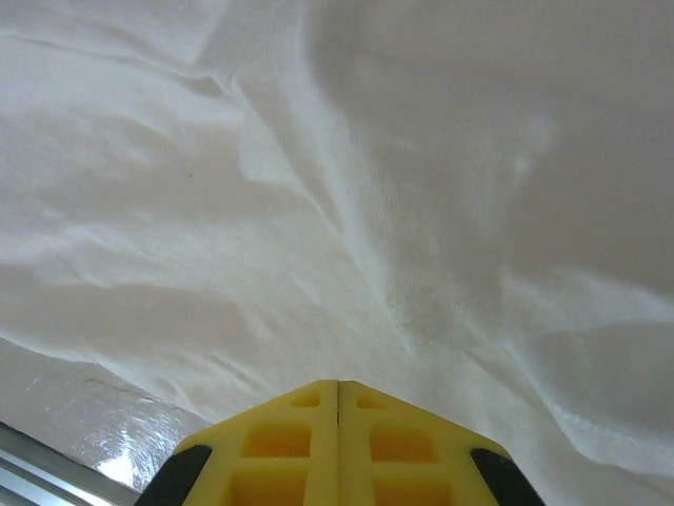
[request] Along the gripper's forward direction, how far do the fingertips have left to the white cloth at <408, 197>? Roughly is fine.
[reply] The approach depth from the fingertips to the white cloth at <408, 197> is about 0.03 meters.
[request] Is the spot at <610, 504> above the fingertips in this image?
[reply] No.
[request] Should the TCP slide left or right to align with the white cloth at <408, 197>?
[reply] In this image, the white cloth at <408, 197> sits on the gripper's right.
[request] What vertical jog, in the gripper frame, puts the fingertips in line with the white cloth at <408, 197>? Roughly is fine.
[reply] The up/down move of the end effector in its own frame that lines it up with the white cloth at <408, 197> is 0.04 meters up.
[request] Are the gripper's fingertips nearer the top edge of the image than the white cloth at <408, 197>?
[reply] No.
